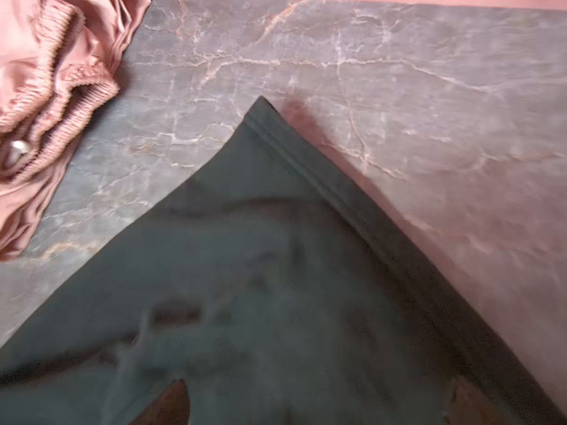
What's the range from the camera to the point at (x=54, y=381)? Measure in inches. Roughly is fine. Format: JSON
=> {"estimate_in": 8}
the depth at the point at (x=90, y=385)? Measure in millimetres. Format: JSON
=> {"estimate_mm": 203}
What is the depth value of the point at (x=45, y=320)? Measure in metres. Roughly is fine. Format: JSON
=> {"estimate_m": 0.26}
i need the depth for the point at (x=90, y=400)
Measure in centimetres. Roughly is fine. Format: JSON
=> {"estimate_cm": 20}
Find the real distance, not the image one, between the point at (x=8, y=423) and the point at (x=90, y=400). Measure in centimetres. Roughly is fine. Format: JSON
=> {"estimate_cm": 6}
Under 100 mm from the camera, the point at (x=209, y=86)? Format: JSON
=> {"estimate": false}
